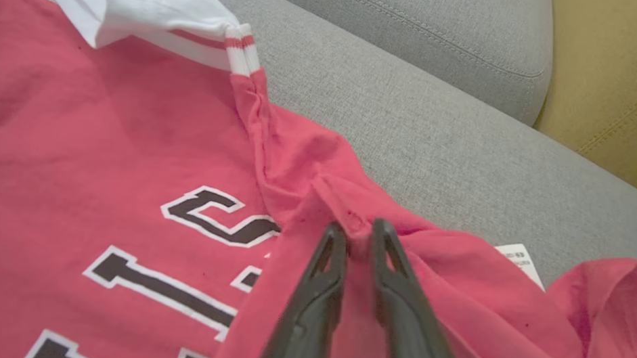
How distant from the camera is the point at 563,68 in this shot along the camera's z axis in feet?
1.404

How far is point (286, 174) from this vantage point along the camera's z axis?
0.458 ft

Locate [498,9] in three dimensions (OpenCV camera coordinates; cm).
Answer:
(22.2, -20.9, 40.1)

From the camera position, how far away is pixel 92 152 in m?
0.139

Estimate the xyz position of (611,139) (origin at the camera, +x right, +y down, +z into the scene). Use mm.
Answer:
(316, -45, 328)

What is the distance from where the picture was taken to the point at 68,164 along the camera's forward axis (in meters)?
0.133

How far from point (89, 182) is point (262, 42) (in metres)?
0.137

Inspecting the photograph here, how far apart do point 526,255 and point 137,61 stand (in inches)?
8.37

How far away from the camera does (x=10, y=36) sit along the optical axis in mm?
163

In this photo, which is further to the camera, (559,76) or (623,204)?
(559,76)

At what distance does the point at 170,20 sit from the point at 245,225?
95 millimetres

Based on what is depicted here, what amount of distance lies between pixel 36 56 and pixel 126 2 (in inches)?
1.90

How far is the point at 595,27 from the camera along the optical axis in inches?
16.47

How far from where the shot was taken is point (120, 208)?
12.8cm

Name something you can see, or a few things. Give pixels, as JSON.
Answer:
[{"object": "white label", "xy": [520, 262]}]

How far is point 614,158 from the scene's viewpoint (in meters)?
0.328

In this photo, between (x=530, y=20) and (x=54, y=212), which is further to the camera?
(x=530, y=20)

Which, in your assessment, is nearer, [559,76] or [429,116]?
[429,116]
